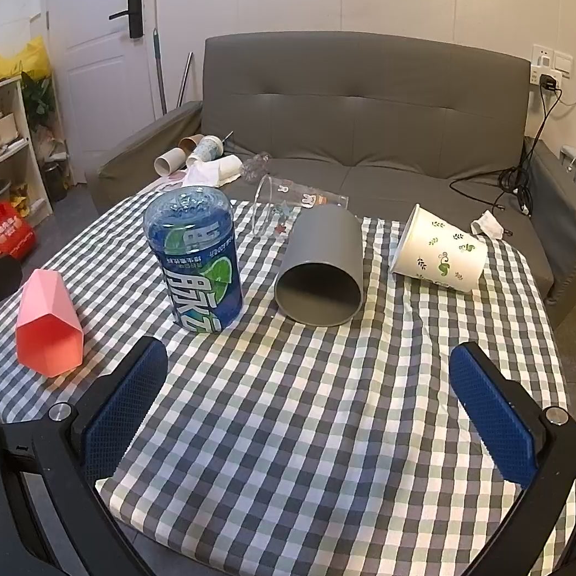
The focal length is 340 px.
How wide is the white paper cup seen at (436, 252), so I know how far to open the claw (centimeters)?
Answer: 5.5 cm
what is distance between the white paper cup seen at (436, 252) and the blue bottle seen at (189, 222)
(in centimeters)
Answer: 20.9 cm
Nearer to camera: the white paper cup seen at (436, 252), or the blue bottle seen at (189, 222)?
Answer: the blue bottle
